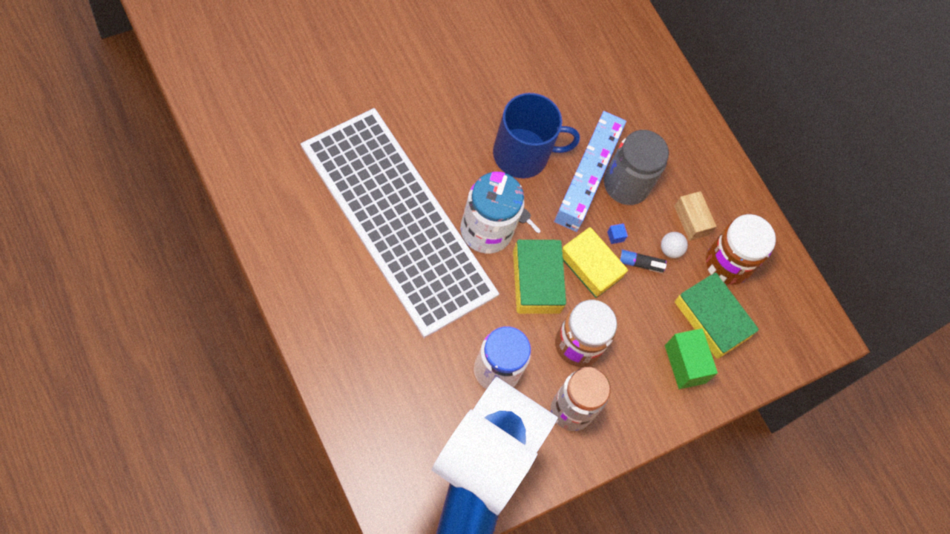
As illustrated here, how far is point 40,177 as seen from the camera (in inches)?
96.79

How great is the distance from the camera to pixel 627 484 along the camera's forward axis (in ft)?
7.748

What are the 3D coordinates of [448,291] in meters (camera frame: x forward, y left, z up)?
(1.608, 0.039, -0.036)

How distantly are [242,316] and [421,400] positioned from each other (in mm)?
949

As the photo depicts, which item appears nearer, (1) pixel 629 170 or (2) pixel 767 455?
(1) pixel 629 170

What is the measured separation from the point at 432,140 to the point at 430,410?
0.433 meters

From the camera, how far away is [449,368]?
1.578 metres

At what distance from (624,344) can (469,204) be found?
31.4cm

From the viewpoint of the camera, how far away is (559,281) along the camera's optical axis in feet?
5.274

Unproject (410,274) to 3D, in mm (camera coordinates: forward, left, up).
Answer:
(1607, 95, -10)

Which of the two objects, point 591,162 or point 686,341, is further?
point 591,162

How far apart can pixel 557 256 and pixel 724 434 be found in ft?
3.268

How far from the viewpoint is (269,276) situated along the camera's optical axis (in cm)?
159.7

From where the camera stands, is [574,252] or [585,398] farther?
[574,252]

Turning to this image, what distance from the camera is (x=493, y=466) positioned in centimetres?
123.7

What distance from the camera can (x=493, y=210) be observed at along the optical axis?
5.063ft

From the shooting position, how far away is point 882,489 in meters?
2.430
